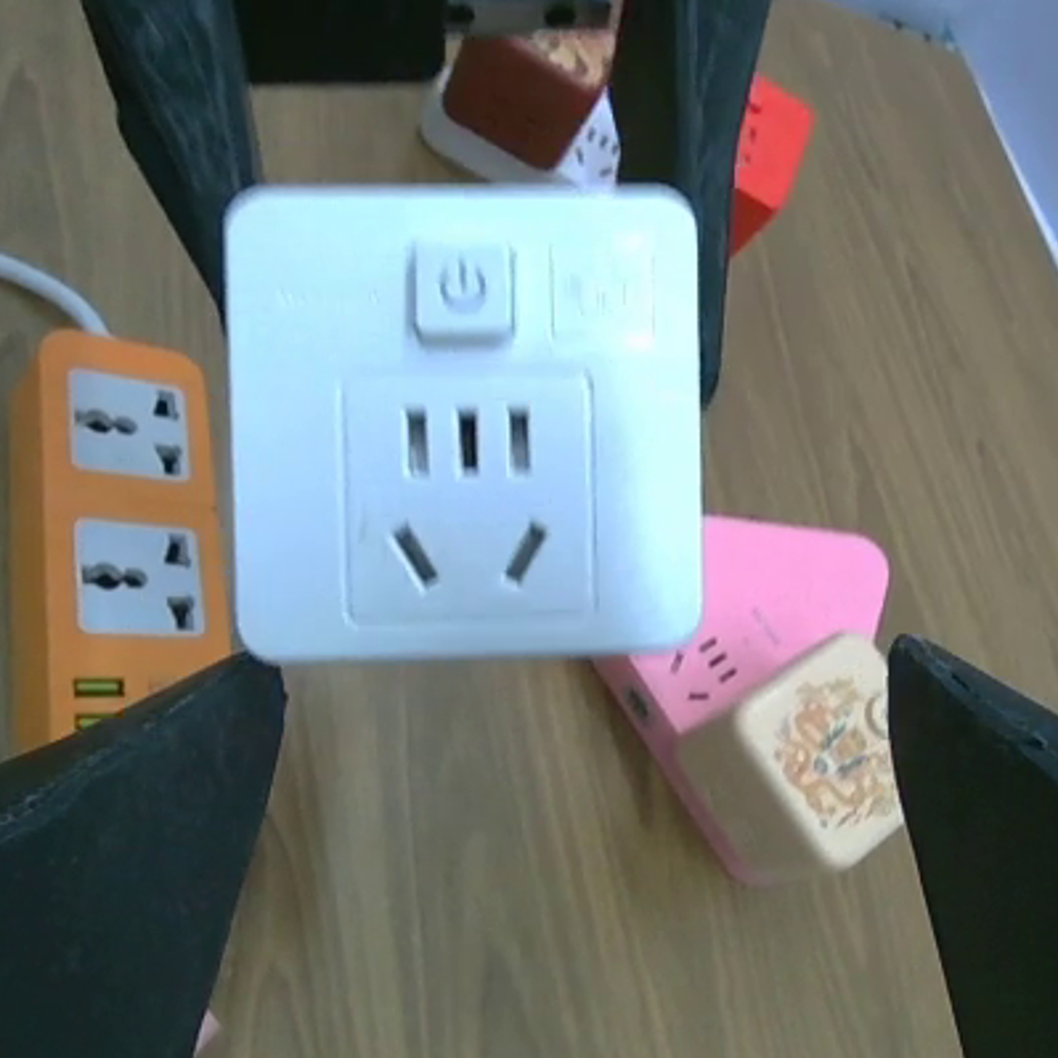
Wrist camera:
From the camera's view, is it untrue that the beige cube at (791, 772) is not to the right of the adapter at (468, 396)? yes
If the beige cube at (791, 772) were mistakenly moved to exactly where the adapter is, would it shift to the left or right? left
Which of the adapter or the beige cube at (791, 772) sits with a smaller gap to the image's lower border? the beige cube
